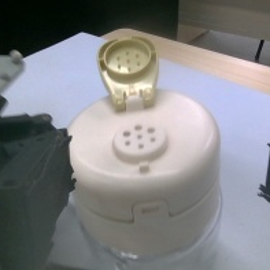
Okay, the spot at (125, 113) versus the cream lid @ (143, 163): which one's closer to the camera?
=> cream lid @ (143, 163)
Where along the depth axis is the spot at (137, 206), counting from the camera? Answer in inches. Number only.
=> 4.9
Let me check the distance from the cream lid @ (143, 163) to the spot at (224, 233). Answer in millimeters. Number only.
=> 132
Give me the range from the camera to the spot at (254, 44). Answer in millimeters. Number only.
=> 1913
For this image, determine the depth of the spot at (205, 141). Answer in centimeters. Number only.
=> 13.2
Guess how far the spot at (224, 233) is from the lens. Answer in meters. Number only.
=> 0.222
